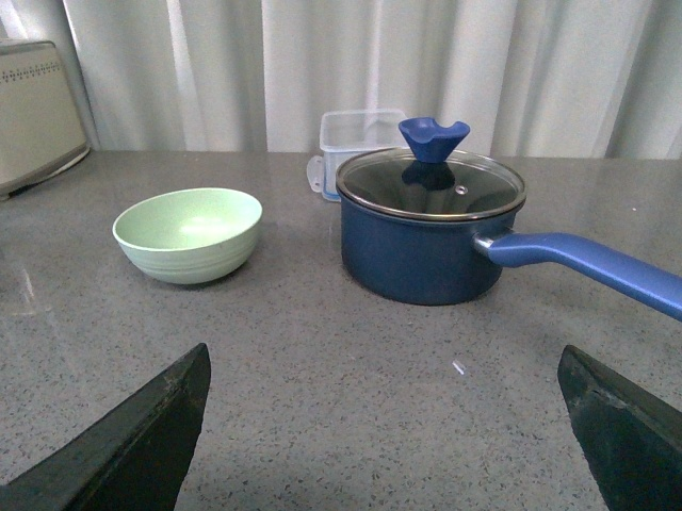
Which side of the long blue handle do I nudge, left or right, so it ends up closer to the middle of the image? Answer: Right
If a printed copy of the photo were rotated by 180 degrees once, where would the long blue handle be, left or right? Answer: Left
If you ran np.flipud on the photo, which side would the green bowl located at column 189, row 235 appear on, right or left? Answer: Left
